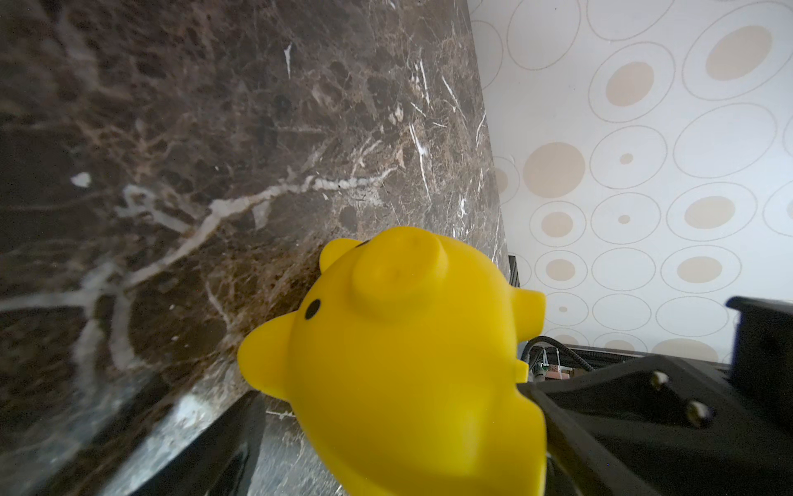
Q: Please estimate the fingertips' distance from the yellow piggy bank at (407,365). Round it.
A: Around 3 cm.
